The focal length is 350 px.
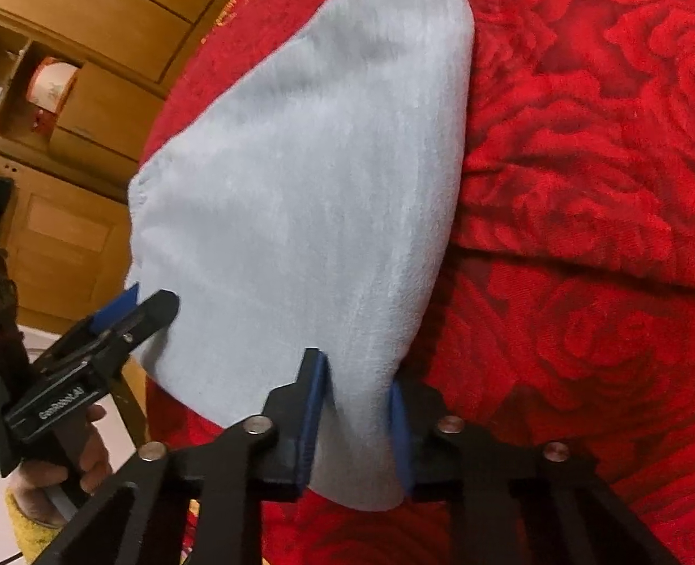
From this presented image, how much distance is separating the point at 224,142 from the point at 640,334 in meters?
0.207

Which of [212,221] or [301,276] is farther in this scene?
[212,221]

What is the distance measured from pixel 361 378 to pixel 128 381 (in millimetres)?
1924

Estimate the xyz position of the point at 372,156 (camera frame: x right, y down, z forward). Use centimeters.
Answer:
(0.8, -4.2, 11.1)

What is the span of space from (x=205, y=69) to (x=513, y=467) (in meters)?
0.406

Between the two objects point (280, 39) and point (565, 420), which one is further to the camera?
point (280, 39)

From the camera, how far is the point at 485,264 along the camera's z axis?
0.334 ft

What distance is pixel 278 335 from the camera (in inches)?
5.27

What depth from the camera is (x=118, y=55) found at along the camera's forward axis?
1.121 meters

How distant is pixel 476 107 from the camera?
0.335 ft

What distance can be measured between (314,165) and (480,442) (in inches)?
4.39

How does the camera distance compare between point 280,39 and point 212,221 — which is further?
point 280,39

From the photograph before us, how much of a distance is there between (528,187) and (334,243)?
0.066m

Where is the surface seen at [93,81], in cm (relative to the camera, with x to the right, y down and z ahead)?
(-123.3, -94.5, 112.4)

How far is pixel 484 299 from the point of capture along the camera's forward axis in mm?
101

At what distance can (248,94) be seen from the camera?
0.166 m

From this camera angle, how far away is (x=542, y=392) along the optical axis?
83 mm

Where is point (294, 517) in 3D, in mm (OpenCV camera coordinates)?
(-24, 104, 127)

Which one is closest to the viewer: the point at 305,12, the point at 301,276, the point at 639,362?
the point at 639,362

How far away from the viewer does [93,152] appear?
1.361m

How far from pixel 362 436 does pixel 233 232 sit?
0.109 meters

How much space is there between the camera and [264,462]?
7.1cm

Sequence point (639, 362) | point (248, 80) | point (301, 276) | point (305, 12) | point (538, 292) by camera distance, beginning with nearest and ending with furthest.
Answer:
point (639, 362), point (538, 292), point (301, 276), point (248, 80), point (305, 12)
